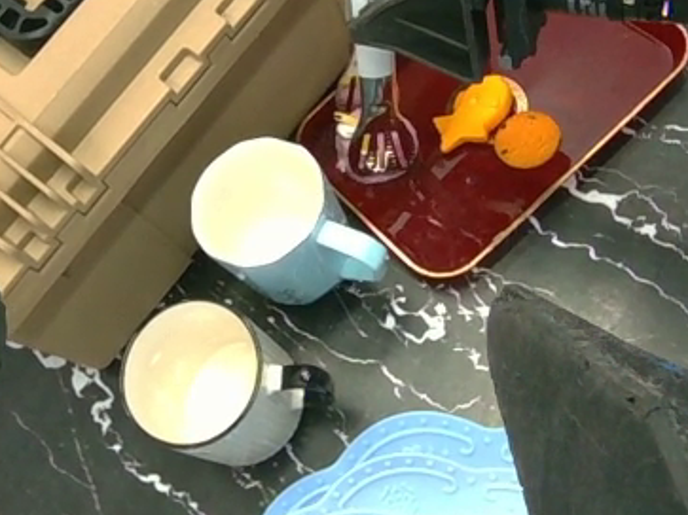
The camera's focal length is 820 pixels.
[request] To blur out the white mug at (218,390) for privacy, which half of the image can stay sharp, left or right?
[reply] right
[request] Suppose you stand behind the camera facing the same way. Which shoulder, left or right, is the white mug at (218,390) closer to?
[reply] left
